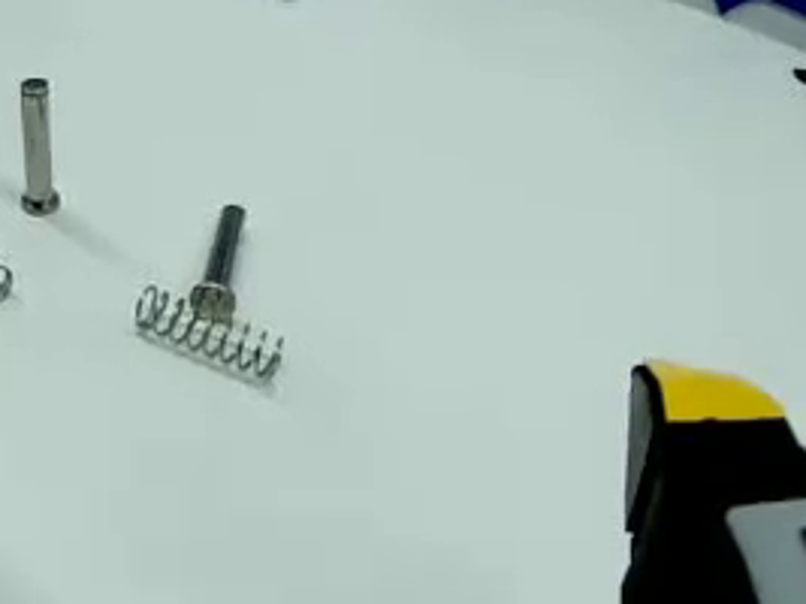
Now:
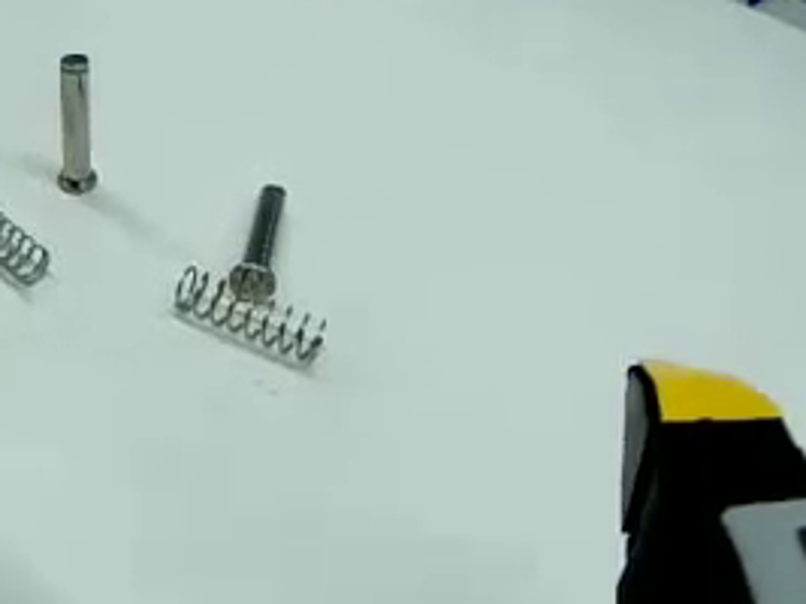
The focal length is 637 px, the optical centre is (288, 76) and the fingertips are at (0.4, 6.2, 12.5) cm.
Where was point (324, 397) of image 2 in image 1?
[292, 411]
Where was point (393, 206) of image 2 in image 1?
[355, 223]
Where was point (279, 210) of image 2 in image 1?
[239, 229]
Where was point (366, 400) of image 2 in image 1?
[337, 412]
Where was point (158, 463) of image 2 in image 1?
[124, 476]
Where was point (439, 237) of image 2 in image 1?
[400, 252]
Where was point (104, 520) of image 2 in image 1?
[75, 530]
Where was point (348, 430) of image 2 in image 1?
[320, 442]
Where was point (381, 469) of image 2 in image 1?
[345, 481]
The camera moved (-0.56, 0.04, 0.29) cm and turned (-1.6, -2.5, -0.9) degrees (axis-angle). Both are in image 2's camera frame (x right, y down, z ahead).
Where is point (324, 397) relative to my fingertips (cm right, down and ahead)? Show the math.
In image 1: (292, 411)
Lens distortion: too large to triangulate
Estimated depth ≈ 18.1 cm
Right of the camera ≈ 1.1 cm
Down from the camera ≈ 10.0 cm
From the fingertips = (right, down, depth) − fingertips = (1.1, 10.0, 18.1) − (0.4, 6.2, 12.5) = (0.7, 3.8, 5.6) cm
Is that point where the fingertips would close? no
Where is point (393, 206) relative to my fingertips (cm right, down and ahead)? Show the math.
In image 1: (355, 223)
Lens distortion: too large to triangulate
Estimated depth ≈ 27.5 cm
Right of the camera ≈ 4.7 cm
Down from the camera ≈ 5.8 cm
From the fingertips = (right, down, depth) − fingertips = (4.7, 5.8, 27.5) − (0.4, 6.2, 12.5) = (4.3, -0.4, 15.0) cm
Is that point where the fingertips would close? no
